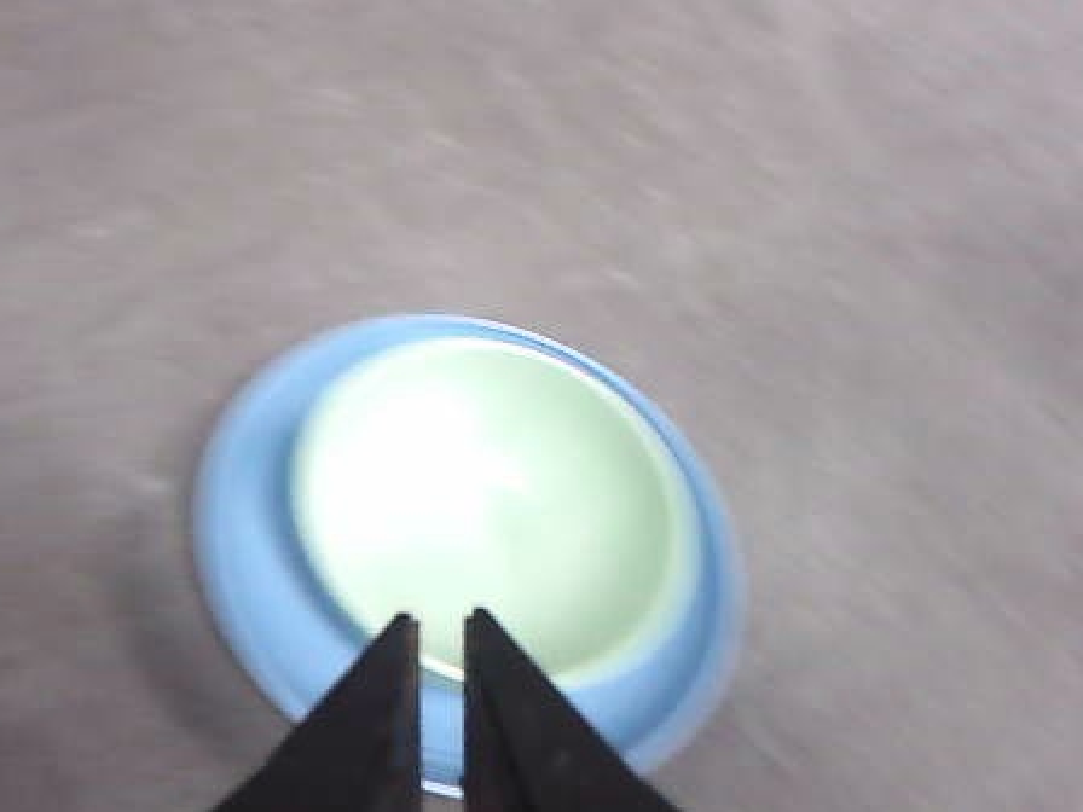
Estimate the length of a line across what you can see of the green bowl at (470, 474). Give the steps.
True size ≈ 16.3 cm
Edges: (290, 497), (700, 523)
Apparent size = sqrt((700 - 290)^2 + (523 - 497)^2) = 411 px
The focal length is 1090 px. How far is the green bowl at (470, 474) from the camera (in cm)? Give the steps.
Distance = focal length * true size / apparent size = 1090 * 16.3 / 411 = 43.2 cm
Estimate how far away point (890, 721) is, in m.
0.420
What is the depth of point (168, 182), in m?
0.524
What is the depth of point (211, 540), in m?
0.401
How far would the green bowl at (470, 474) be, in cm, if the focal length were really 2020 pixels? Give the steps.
Distance = focal length * true size / apparent size = 2020 * 16.3 / 411 = 80.1 cm
